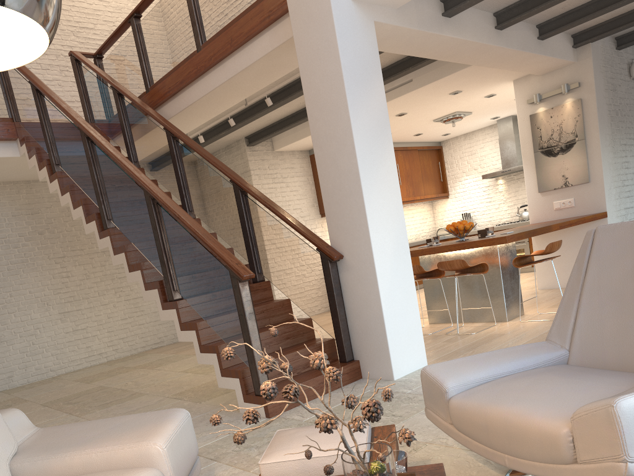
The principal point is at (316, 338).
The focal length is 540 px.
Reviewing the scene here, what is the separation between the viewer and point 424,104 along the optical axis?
24.8 feet

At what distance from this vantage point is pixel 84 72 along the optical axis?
268 inches

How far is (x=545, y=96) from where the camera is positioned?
6848mm

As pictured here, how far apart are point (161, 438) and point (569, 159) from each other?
6575 mm

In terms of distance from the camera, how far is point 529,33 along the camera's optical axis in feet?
18.9

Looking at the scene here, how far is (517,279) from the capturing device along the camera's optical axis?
19.3 feet

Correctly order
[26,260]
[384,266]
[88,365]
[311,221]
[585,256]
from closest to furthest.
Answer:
[585,256], [384,266], [26,260], [88,365], [311,221]

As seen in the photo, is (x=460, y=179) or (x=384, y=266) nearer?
(x=384, y=266)

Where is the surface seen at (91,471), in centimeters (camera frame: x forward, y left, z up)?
(225, 94, -56)

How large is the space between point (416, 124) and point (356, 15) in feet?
16.9

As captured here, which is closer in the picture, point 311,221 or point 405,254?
point 405,254

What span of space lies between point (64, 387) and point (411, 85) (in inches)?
228

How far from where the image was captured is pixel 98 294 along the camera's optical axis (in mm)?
8504

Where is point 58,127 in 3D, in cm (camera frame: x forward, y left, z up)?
(555, 266, 217)

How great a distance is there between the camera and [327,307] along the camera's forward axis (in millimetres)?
4569

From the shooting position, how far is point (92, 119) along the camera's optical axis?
697 centimetres

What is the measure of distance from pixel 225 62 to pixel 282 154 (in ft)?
12.6

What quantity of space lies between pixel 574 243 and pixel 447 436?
5.23 meters

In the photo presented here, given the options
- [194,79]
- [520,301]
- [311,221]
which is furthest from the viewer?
[311,221]

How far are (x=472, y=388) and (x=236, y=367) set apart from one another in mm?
2265

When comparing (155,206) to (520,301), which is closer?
(155,206)

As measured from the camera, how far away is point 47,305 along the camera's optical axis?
801cm

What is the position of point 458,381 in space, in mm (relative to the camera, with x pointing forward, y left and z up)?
(2328, -610, -184)
